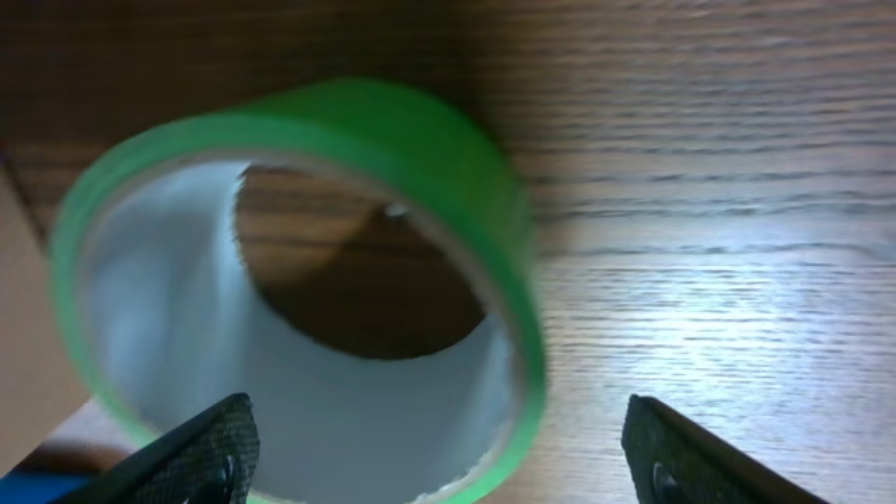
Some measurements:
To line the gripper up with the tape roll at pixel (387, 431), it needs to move 0.6 in left.
